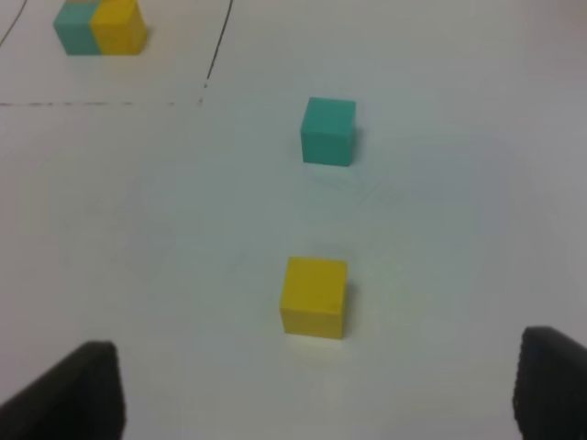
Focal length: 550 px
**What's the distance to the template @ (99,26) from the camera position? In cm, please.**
50.7 cm

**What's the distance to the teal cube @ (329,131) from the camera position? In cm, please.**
40.5 cm

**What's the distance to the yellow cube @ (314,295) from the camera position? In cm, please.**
32.0 cm

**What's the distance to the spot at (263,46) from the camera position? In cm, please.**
53.6 cm

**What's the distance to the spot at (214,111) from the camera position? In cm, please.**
48.3 cm

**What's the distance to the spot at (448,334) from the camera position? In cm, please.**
33.8 cm

